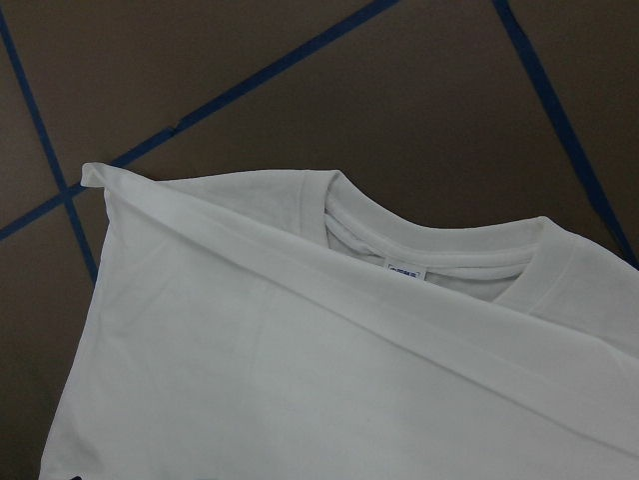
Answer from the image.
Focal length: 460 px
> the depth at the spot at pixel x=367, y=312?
336 mm
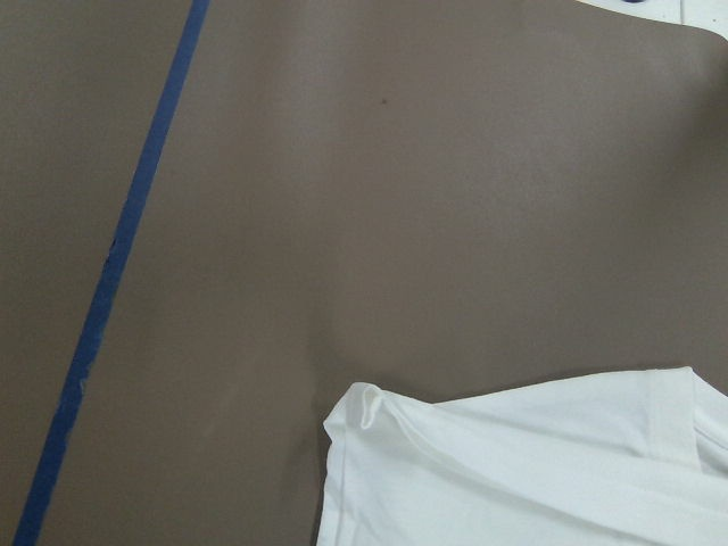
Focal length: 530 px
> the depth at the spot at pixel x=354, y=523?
253 mm
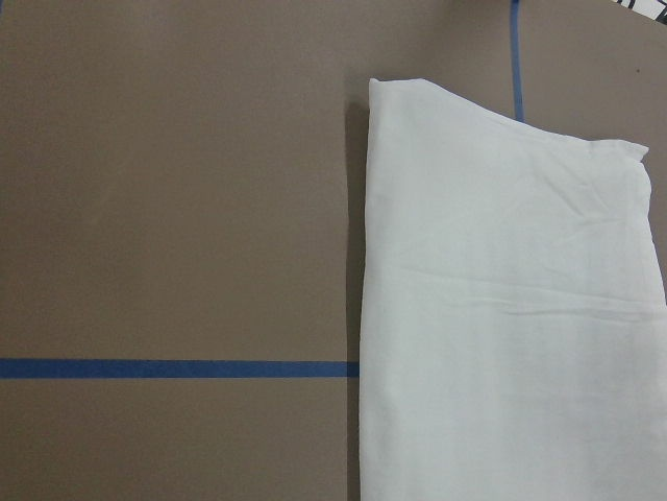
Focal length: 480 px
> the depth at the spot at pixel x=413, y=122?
373 mm
